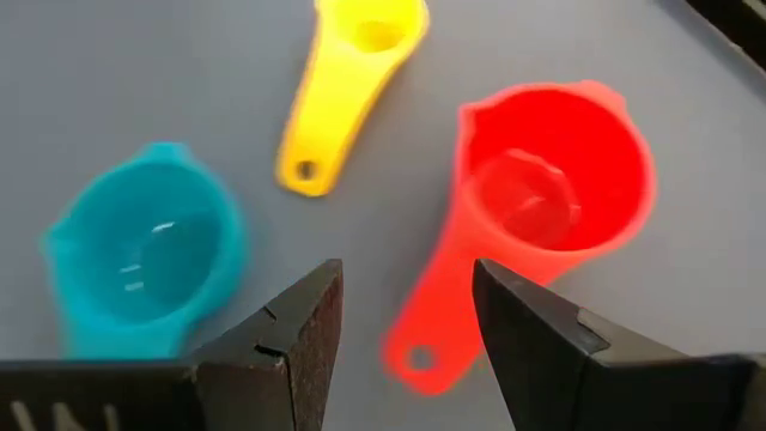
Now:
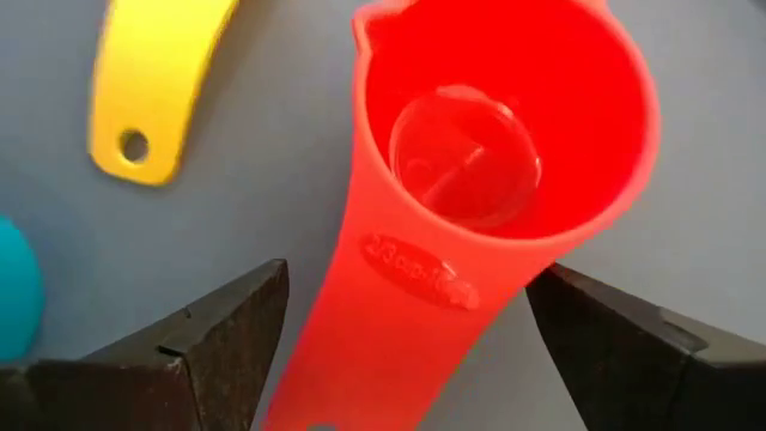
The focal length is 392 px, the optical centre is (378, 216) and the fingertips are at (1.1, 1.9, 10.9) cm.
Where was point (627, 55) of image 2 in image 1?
[632, 138]
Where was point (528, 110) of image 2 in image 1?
[570, 171]
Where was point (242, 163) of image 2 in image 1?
[373, 188]
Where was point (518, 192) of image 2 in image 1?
[561, 225]
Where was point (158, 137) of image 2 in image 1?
[322, 166]
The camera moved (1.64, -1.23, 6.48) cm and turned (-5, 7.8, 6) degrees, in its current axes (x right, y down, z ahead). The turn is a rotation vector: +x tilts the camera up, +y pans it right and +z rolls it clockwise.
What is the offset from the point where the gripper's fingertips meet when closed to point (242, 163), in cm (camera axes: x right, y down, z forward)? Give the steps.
In image 1: (373, 188)
Lens distortion: small
Corrected for the turn = (373, 188) rotated by (5, -7.8, -6) degrees = (314, 156)
Shift in x = 314 − 242 = 72 px
Pixels from centre = 314 − 378 = -64 px
Depth = (focal length × move right − pixels from centre × move ahead) / shift = (392 × 1.64 − (-64) × 6.48) / 72 = (642.88 − (-414.72)) / 72 = 1057.6 / 72 = 14.7 cm
Right of the camera = (x − centre x) × depth / focal length = (242 − 378) × 14.7 / 392 = -5.1 cm
Down from the camera = (y − centre y) × depth / focal length = (163 − 216) × 14.7 / 392 = -2.0 cm
Offset = (right, down, depth) − fingertips = (-5.1, -2.0, 14.7) − (1.1, 1.9, 10.9) = (-6.2, -3.9, 3.8) cm
Is that point where the fingertips would close? no
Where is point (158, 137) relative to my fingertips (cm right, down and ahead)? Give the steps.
In image 1: (322, 166)
Lens distortion: small
Corrected for the turn = (322, 166) rotated by (5, -7.8, -6) degrees = (258, 138)
Shift in x = 258 − 158 = 100 px
Pixels from centre = 258 − 378 = -120 px
Depth = (focal length × move right − pixels from centre × move ahead) / shift = (392 × 1.64 − (-120) × 6.48) / 100 = (642.88 − (-777.6)) / 100 = 1420.48 / 100 = 14.2 cm
Right of the camera = (x − centre x) × depth / focal length = (158 − 378) × 14.2 / 392 = -8.0 cm
Down from the camera = (y − centre y) × depth / focal length = (137 − 216) × 14.2 / 392 = -2.9 cm
Offset = (right, down, depth) − fingertips = (-8.0, -2.9, 14.2) − (1.1, 1.9, 10.9) = (-9.1, -4.8, 3.3) cm
Is that point where the fingertips would close? no
